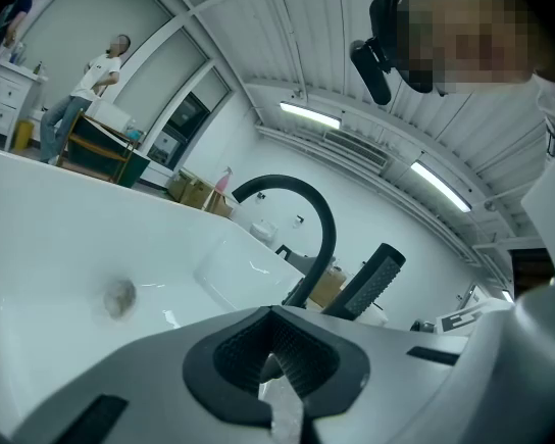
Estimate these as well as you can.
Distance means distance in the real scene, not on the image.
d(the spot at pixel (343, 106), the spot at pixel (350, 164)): 1.19 meters.
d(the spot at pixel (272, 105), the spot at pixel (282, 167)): 1.45 meters.
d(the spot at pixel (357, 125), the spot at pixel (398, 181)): 1.50 meters.
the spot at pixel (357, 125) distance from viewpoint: 2.28 meters.
